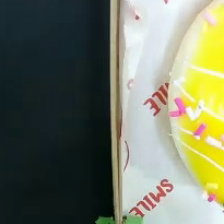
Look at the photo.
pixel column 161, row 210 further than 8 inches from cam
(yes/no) no
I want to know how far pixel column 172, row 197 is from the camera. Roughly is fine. 6 inches or so.
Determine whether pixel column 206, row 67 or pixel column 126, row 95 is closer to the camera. Pixel column 206, row 67, by the look of it.
